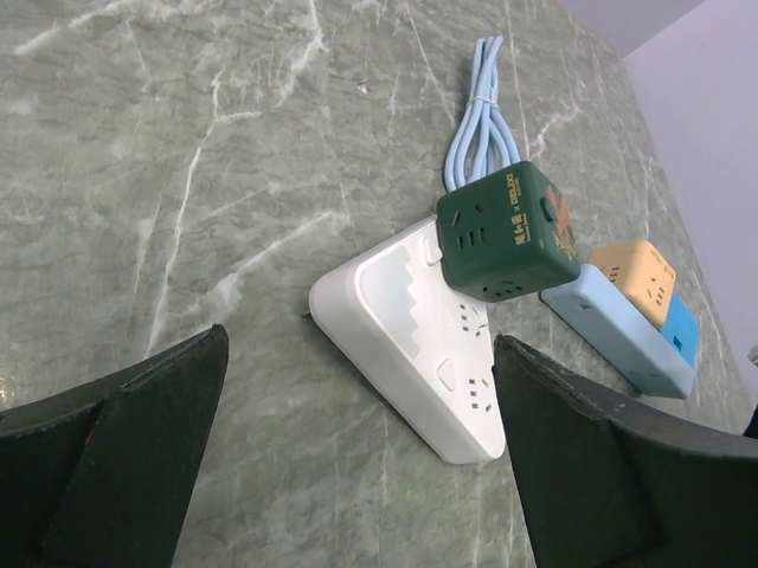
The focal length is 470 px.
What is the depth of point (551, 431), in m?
0.099
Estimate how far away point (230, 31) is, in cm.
26.5
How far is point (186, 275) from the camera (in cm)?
20.6
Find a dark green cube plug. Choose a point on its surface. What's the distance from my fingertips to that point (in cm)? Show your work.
Where the fingertips would meet: pixel (358, 342), depth ≈ 14.9 cm
Dark green cube plug: pixel (503, 225), depth ≈ 23.0 cm
Ahead = object depth - fingertip depth = 23.0 - 14.9 = 8.1 cm
Right of the fingertips ≈ 6.9 cm
Down from the fingertips ≈ -4.8 cm
Distance = √(ahead² + right² + down²) = √(8.1² + 6.9² + (-4.8)²) = 11.7 cm
